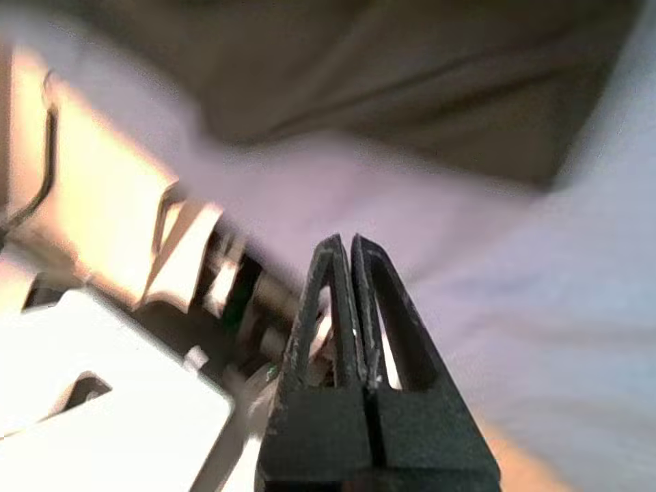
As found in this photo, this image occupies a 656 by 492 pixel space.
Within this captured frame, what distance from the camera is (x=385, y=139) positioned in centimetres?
19.8

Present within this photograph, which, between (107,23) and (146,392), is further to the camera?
(146,392)

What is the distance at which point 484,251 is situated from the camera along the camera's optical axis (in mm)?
201

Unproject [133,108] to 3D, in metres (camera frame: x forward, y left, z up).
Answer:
(0.261, 0.117, 0.083)

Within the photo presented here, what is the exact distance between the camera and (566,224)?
183 millimetres

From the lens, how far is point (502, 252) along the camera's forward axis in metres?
0.198

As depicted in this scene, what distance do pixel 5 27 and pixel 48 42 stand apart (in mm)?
39

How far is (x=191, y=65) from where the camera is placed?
22.8cm

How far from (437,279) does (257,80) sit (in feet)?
0.422

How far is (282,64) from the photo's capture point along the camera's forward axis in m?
0.203

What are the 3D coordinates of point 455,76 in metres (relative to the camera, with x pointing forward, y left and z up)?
(0.172, -0.049, 0.066)

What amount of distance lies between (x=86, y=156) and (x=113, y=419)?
103.5cm

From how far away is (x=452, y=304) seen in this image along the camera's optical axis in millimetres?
213

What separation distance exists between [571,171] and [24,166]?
1534 mm

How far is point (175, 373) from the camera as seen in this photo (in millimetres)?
390

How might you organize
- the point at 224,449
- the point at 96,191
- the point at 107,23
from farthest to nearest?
the point at 96,191
the point at 224,449
the point at 107,23

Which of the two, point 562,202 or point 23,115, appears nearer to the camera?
point 562,202

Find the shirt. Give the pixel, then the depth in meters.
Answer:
[385,108], 0.188 meters
